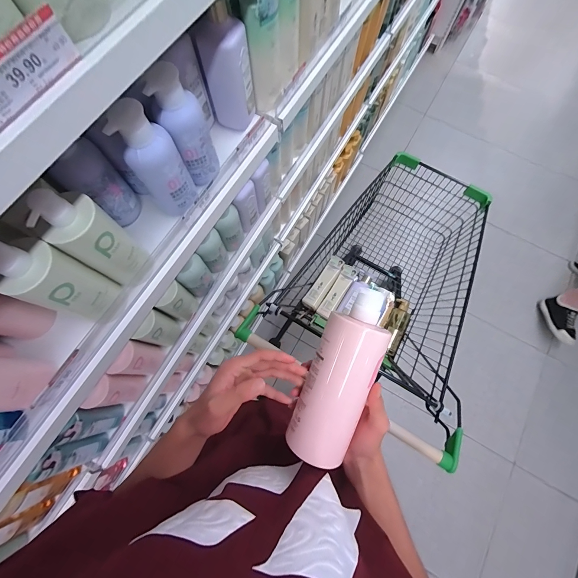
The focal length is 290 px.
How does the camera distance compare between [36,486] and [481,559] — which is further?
[481,559]

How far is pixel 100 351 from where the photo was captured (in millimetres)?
504

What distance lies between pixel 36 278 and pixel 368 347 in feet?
1.364

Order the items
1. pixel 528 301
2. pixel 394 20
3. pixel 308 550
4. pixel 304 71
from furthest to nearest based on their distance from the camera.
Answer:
pixel 528 301
pixel 394 20
pixel 304 71
pixel 308 550

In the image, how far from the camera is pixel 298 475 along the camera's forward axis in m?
0.354

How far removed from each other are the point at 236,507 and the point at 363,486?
0.572ft

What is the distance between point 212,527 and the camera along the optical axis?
0.855 ft

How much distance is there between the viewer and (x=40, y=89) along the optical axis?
0.253 metres

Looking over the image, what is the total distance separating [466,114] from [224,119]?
2.073m

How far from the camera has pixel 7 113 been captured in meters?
0.242

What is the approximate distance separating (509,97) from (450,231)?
1.754 meters

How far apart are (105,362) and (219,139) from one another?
0.520m

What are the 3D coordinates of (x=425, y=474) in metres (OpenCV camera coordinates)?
(0.664, 0.899, 1.403)

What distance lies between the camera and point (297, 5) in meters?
0.565

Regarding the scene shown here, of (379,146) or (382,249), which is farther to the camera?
(379,146)

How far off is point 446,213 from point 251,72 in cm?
86.7

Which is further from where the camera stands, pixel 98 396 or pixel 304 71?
pixel 304 71

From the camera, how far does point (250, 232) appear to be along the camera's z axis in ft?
2.908

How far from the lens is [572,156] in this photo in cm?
187.9

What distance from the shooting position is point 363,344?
0.345 meters

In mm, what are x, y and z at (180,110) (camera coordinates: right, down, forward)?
(-171, -283, 458)

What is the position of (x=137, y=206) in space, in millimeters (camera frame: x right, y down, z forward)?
(-293, -159, 561)

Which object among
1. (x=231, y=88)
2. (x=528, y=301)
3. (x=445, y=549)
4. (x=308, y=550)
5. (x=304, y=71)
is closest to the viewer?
(x=308, y=550)
